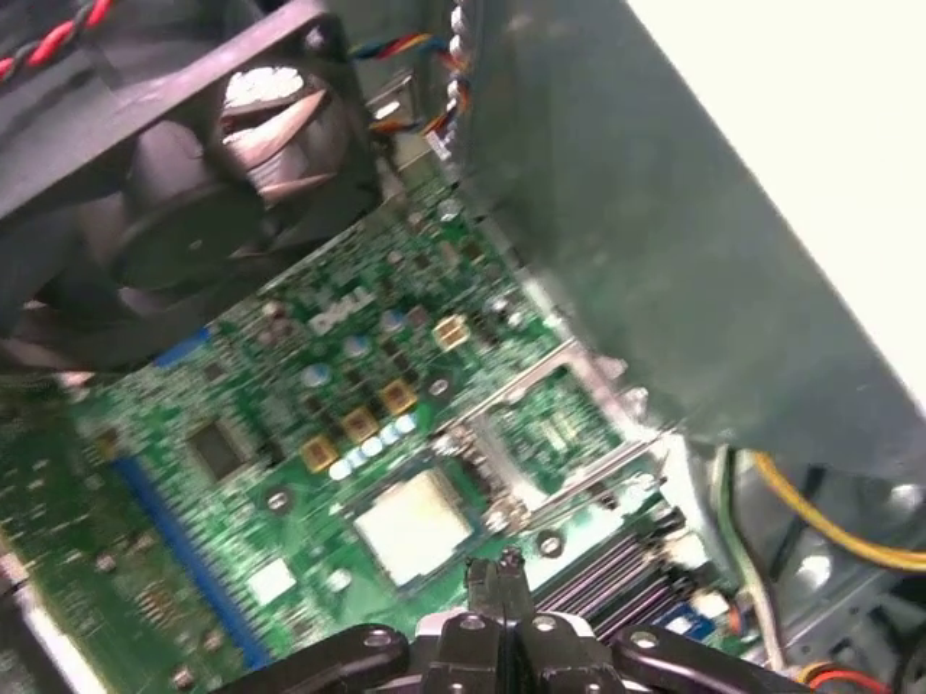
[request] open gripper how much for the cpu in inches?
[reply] ~1.5 inches
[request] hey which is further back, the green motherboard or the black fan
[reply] the green motherboard
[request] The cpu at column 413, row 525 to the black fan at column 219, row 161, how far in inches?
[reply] ~5.8 inches
